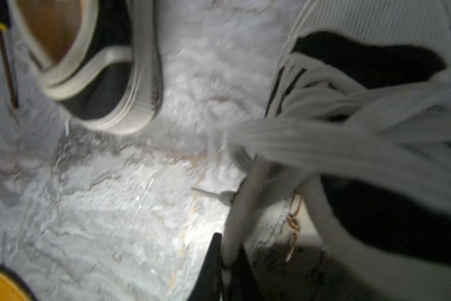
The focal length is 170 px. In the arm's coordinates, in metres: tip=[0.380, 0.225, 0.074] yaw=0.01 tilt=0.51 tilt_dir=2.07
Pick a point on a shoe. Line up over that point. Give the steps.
Shoe: pixel (90, 39)
Where the gripper would land: (227, 242)
Gap right in the image ~ -0.086 m
Gap up in the image ~ 0.111 m
Image right, in the arm's axes = (cos(yaw), sin(yaw)) = (cos(0.01), sin(0.01)) = (1.000, 0.010)
Image up, in the arm's axes = (-sin(yaw), cos(yaw)) = (-0.010, 1.000)
Move = gap right * image right + gap up * image up = -0.086 * (1.000, 0.010) + 0.111 * (-0.010, 1.000) = (-0.087, 0.110) m
Target = tip + move = (0.380, 0.225) + (-0.087, 0.110) = (0.293, 0.335) m
Distance to move = sqrt((-0.087)**2 + 0.110**2) = 0.140 m
Already lined up (within 0.02 m)? 0.140 >= 0.02, so no
